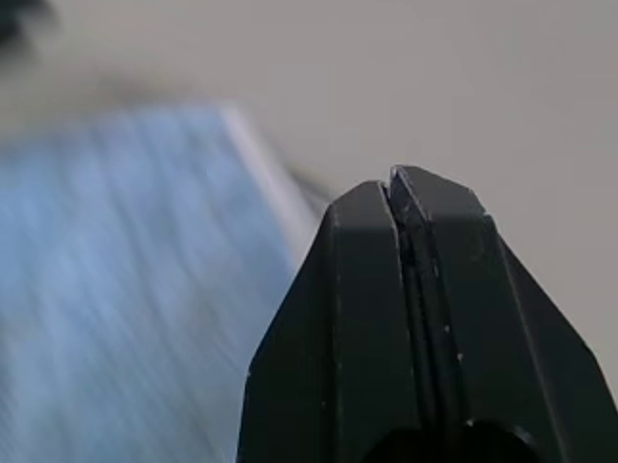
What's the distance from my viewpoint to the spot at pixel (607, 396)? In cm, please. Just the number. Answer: 6
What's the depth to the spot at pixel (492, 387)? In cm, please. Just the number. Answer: 6
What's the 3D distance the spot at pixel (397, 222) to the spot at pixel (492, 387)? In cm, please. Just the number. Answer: 2
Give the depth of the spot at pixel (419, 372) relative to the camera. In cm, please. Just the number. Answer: 6
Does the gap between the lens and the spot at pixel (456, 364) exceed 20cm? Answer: no
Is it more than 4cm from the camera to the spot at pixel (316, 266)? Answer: yes
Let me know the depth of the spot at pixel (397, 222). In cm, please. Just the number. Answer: 8
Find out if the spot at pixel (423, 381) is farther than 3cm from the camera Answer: yes
